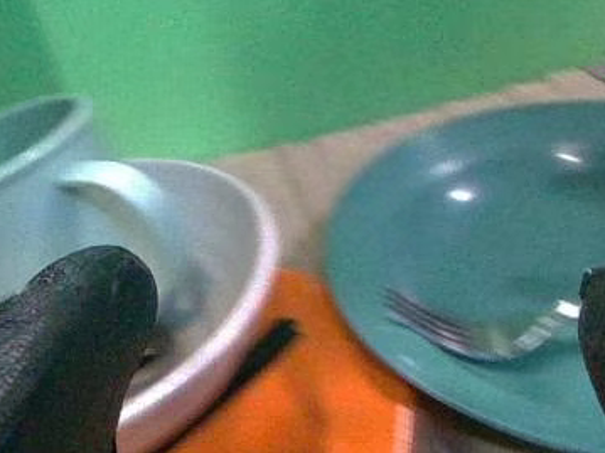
Q1. Could you check which is nearer to the camera, point 341,298 or point 346,174?
a) point 341,298 b) point 346,174
A1. a) point 341,298

Q2. For point 152,297 and point 374,317, which is farther from the camera?
a) point 374,317 b) point 152,297
A2. a) point 374,317

Q3. What's the distance to point 275,47 from the camera position?
a) 14 centimetres b) 24 centimetres c) 69 centimetres d) 40 centimetres
A3. d) 40 centimetres

Q4. Can you tell how far point 476,64 is from the camera?
a) 22 centimetres b) 44 centimetres
A4. b) 44 centimetres

Q5. More than 20 centimetres between the camera and point 181,0?
a) No b) Yes
A5. b) Yes

